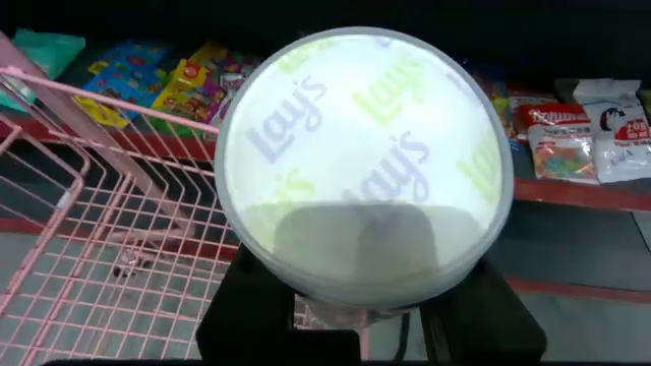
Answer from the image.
point 563,327 depth value: 975 millimetres.
point 597,298 distance to camera: 999 millimetres.
camera depth of point 520,131: 655 millimetres.
point 553,343 camera distance: 945 millimetres.
